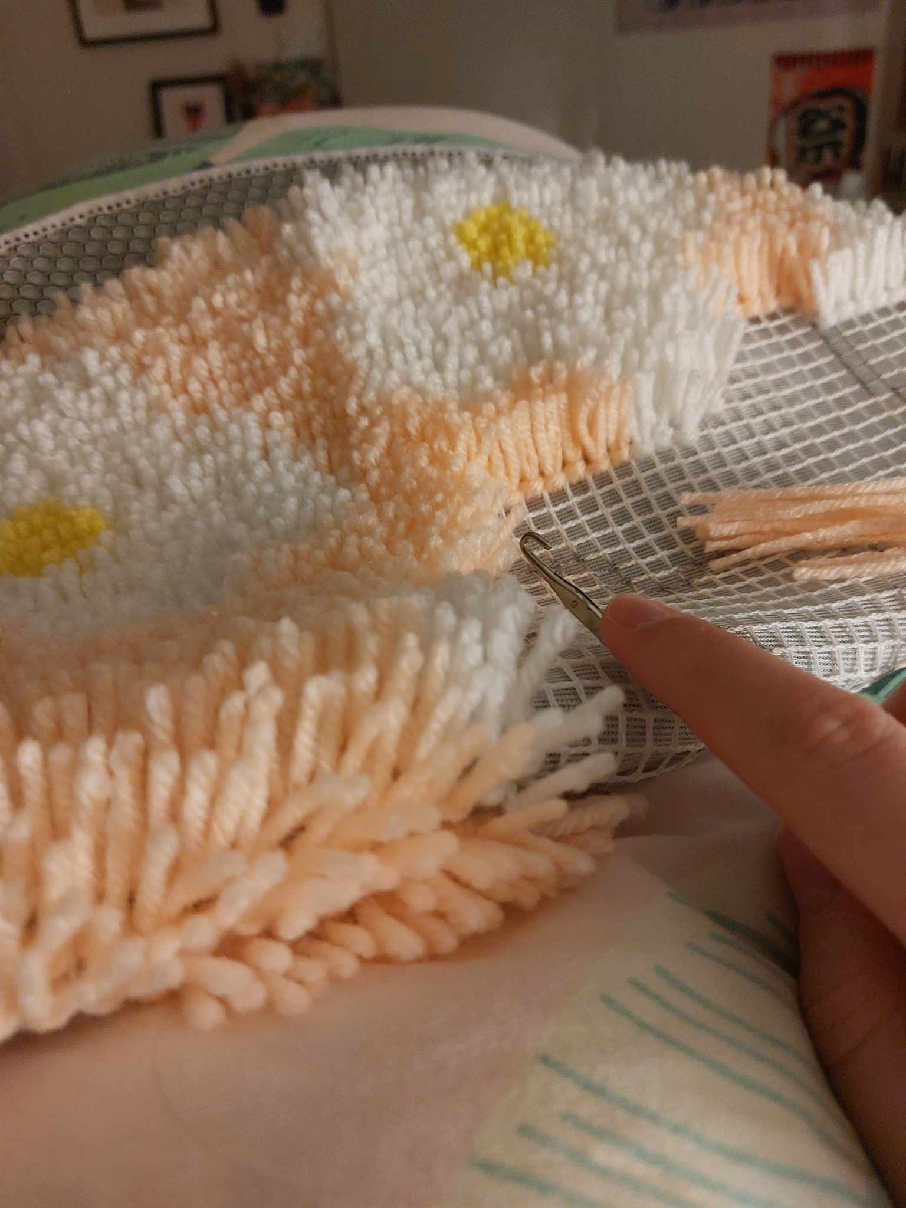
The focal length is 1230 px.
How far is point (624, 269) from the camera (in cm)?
165.8
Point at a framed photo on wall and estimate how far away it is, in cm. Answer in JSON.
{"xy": [190, 105], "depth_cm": 347.0}
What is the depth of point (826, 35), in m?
2.615
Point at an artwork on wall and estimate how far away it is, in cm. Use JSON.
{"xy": [820, 116], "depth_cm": 270.8}
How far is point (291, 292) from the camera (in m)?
1.663
